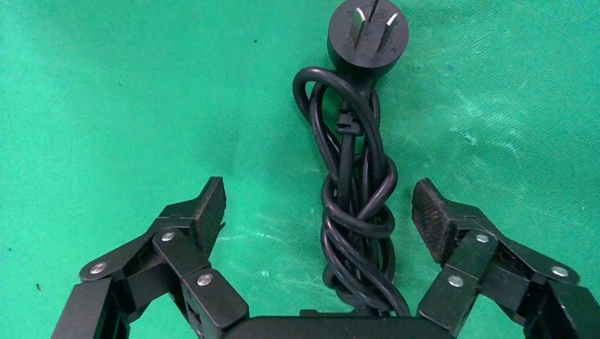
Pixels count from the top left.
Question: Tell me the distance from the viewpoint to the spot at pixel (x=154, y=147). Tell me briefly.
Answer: About 174 mm from the camera.

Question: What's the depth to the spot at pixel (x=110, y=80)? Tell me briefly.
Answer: It's about 171 mm away.

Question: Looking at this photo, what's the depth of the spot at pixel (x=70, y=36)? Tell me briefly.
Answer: Looks like 171 mm.

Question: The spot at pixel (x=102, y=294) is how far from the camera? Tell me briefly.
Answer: That's 84 mm.

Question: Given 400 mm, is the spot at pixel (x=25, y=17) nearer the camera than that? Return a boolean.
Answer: true

